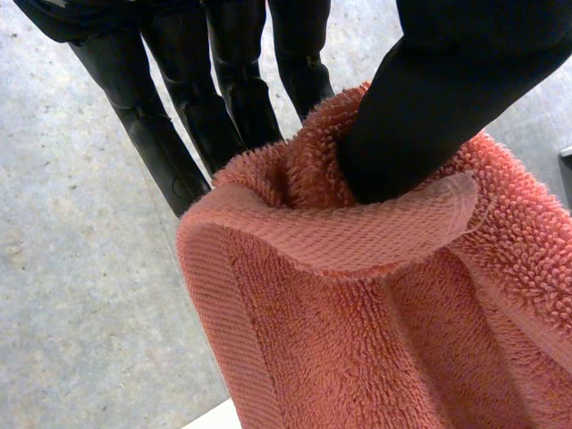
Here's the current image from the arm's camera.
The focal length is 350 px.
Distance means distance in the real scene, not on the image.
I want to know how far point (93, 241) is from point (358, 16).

1.000 m

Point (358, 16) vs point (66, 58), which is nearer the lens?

Point (66, 58)

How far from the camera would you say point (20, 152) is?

0.614 m

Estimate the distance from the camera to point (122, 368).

0.621 m

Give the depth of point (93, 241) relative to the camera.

0.639 m

